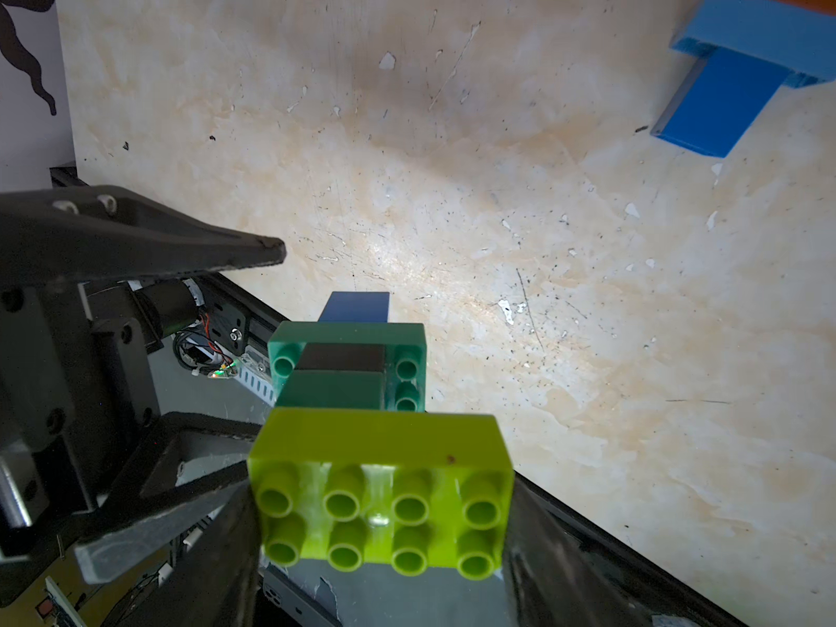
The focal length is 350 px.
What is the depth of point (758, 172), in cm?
19.8
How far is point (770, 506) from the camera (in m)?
0.25
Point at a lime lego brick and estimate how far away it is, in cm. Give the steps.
Position in the image: (381, 486)
Endpoints: (251, 486), (510, 499)
Size in the image = sqrt((510 - 251)^2 + (499 - 486)^2) = 259 px
True size: about 6.1 cm
Distance = focal length * true size / size in the image = 350 * 6.1 / 259 = 8.2 cm
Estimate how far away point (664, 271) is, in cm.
23.2
